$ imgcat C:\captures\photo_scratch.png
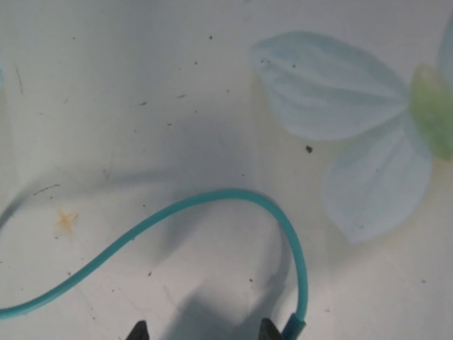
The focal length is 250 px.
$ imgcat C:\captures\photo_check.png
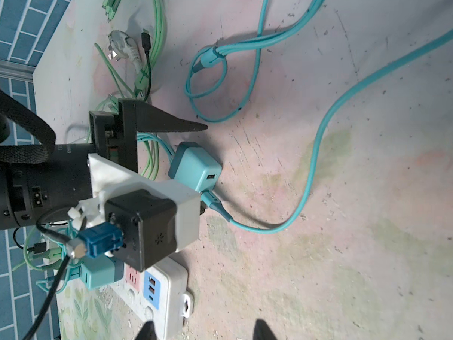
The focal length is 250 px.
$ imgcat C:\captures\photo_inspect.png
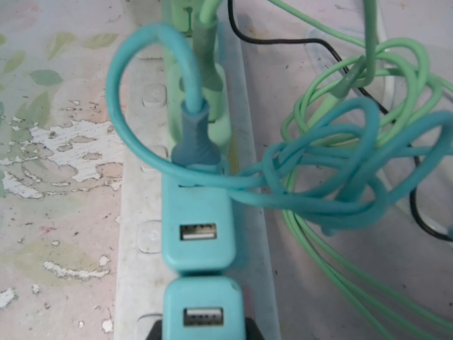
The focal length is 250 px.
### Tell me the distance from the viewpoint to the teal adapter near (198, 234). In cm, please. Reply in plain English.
The scene depth at the teal adapter near (198, 234) is 8.2 cm.

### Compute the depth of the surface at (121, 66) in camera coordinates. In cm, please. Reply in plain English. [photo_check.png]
The picture puts the surface at (121, 66) at a depth of 36.9 cm.

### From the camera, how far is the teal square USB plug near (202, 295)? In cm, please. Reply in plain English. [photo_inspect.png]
The distance between the camera and the teal square USB plug near (202, 295) comes out to 7.5 cm.

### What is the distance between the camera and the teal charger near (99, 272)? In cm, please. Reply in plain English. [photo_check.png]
As far as I can tell, the teal charger near (99, 272) is 29.7 cm from the camera.

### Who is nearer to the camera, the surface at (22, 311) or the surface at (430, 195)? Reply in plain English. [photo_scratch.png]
For the surface at (22, 311) versus the surface at (430, 195), closer to the camera is the surface at (430, 195).

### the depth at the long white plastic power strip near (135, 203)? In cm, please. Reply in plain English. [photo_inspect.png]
Measured from the camera, the long white plastic power strip near (135, 203) is 11.9 cm away.

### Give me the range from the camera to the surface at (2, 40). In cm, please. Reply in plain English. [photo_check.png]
The scene depth at the surface at (2, 40) is 58.9 cm.

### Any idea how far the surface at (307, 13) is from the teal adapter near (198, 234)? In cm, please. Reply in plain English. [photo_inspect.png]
In the real scene, the surface at (307, 13) and the teal adapter near (198, 234) are separated by 24.0 cm, point to point.

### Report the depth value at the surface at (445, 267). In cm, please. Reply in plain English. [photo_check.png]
The scene depth at the surface at (445, 267) is 15.2 cm.

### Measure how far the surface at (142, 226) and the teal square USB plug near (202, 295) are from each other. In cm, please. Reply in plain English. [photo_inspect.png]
Measured in 3D, the distance from the surface at (142, 226) to the teal square USB plug near (202, 295) is 5.1 cm.

